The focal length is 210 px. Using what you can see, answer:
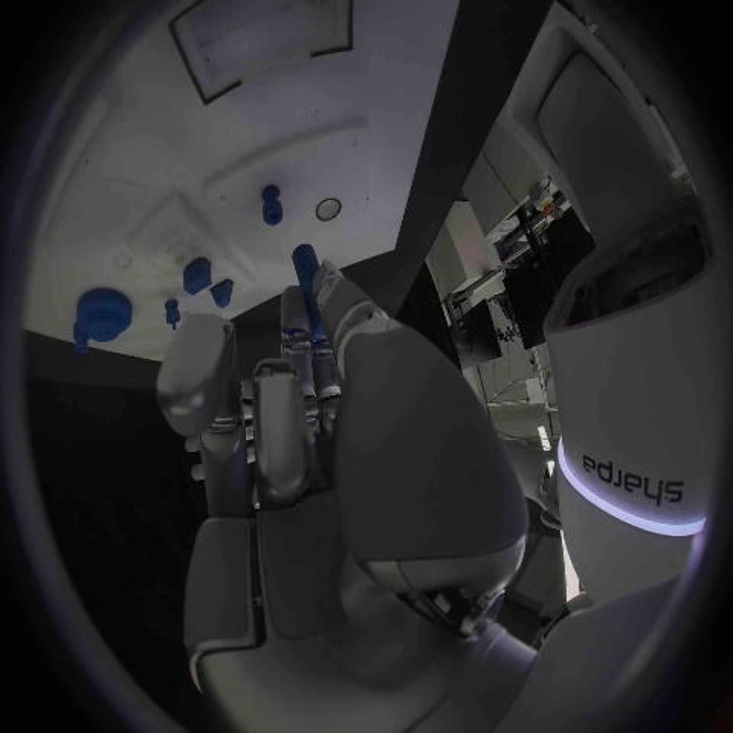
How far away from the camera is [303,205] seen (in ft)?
0.456

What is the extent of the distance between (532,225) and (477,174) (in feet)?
1.177

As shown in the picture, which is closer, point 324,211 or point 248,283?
point 324,211

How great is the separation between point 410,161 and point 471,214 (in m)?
1.589

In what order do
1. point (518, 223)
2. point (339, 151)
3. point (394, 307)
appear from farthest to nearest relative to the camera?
point (518, 223) → point (394, 307) → point (339, 151)

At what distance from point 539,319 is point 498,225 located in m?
0.441

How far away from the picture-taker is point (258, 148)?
3.40 inches

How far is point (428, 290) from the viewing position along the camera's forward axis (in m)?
1.384

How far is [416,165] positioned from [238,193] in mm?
145

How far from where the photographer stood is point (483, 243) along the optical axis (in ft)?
4.268

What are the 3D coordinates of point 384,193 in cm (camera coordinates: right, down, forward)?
(2.1, -12.7, 16.5)

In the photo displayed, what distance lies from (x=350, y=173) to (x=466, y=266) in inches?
54.30

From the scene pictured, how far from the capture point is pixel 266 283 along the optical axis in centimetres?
21.2

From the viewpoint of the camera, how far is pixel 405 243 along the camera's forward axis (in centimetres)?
26.6

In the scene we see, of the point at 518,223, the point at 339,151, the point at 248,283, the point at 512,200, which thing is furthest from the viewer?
the point at 518,223

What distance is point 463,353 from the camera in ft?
5.211

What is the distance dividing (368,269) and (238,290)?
0.589ft

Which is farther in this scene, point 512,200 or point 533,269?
point 533,269

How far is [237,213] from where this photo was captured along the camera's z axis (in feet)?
0.385

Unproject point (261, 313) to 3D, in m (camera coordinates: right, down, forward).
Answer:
(-0.141, -0.059, 0.272)

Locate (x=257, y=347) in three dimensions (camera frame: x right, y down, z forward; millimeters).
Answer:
(-204, -29, 377)

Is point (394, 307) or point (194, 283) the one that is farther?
point (394, 307)

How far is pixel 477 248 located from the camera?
1275 mm
